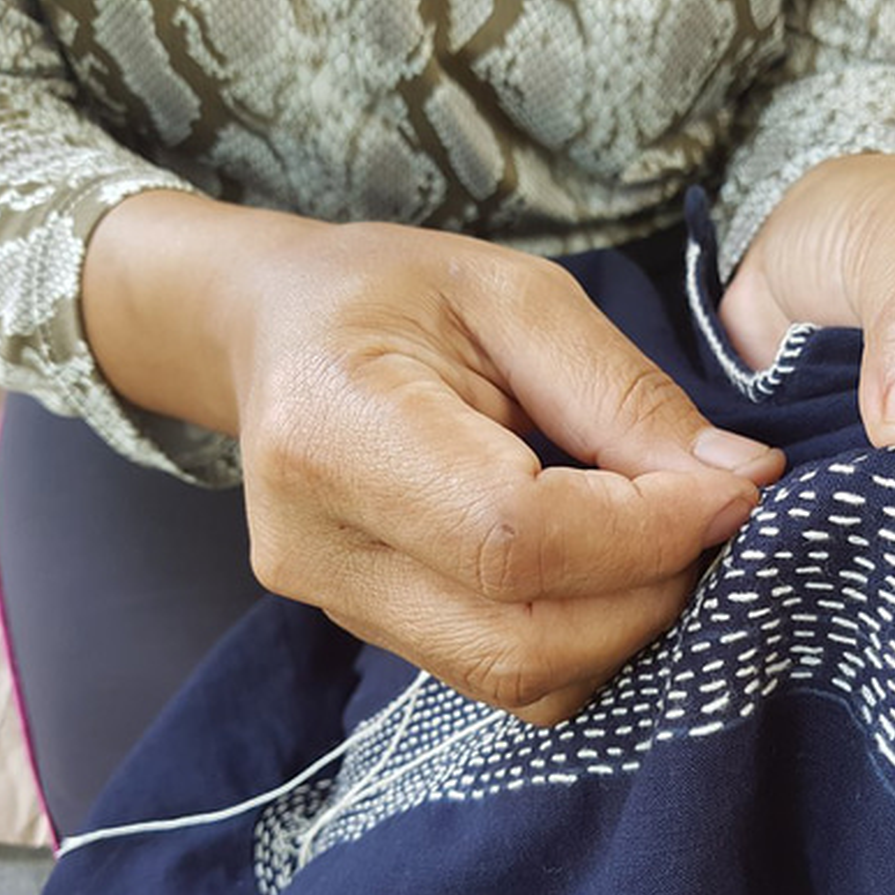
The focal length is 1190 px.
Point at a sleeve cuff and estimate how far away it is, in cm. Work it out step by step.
Location: (89, 378)
Endpoints: (68, 206), (176, 477)
Size in the image = sqrt((176 - 68)^2 + (477 - 206)^2) = 292 px
True size: about 7.1 cm
Depth = focal length * true size / size in the image = 1190 * 7.1 / 292 = 28.9 cm
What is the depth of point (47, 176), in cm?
27.2
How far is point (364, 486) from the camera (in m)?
0.208
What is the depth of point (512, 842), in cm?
22.6
